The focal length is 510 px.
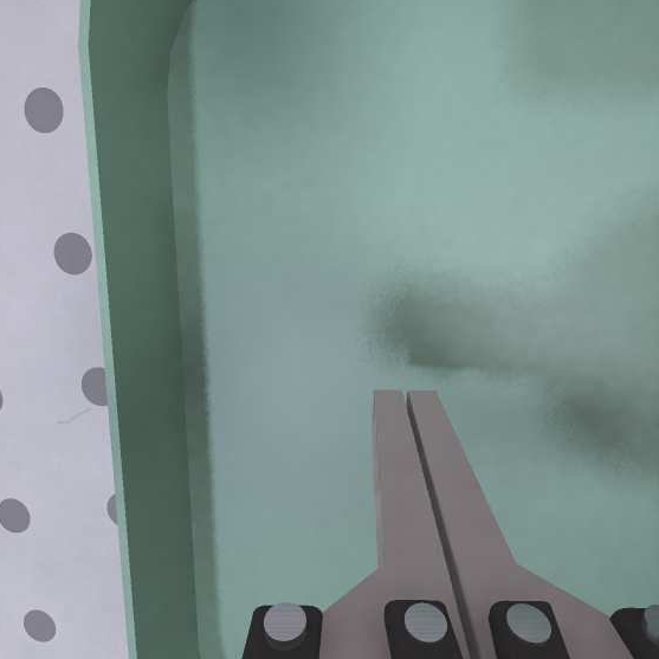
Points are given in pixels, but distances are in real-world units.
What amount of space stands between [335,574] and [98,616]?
8.4cm

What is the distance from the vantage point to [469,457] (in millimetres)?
137

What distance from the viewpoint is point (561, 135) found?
121 mm

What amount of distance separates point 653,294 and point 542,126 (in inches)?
1.92

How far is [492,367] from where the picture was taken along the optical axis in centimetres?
13.2

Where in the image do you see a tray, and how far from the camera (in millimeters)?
(363,266), 133 millimeters

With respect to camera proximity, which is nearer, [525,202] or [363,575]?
[525,202]

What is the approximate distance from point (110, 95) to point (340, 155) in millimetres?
54

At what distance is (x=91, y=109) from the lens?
10.3 centimetres

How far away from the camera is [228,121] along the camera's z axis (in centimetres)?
13.2

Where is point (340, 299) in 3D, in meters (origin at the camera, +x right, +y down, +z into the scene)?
(0.003, -0.008, 0.135)

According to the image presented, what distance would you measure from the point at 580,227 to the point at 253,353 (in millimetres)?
90

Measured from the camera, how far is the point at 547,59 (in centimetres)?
11.9

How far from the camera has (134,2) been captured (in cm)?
11.2

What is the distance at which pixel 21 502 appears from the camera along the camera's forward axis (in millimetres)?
166

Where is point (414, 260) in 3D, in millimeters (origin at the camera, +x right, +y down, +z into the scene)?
(22, -18, 131)

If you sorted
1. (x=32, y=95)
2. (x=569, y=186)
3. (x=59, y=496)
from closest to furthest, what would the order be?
(x=569, y=186) < (x=32, y=95) < (x=59, y=496)
